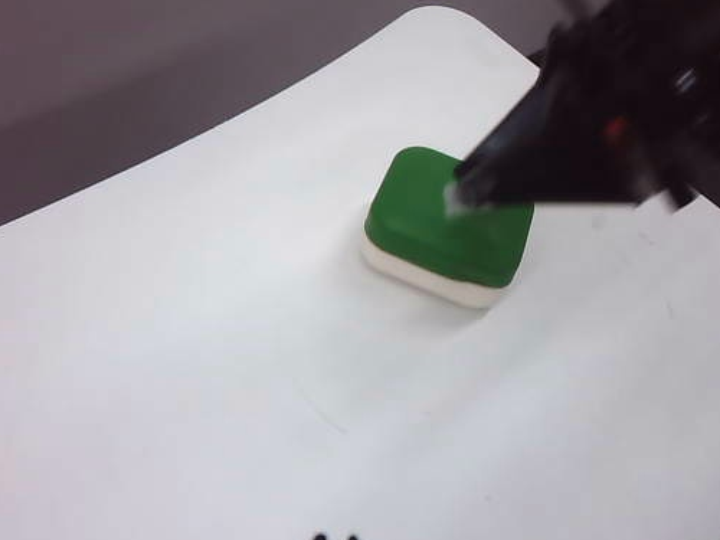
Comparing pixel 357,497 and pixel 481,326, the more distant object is pixel 481,326.
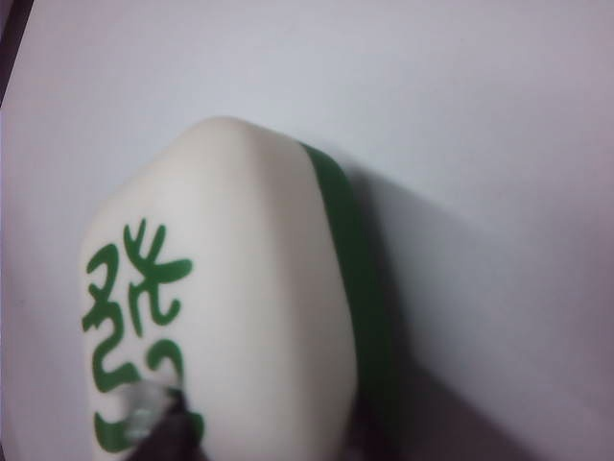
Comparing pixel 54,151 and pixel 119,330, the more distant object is pixel 54,151.
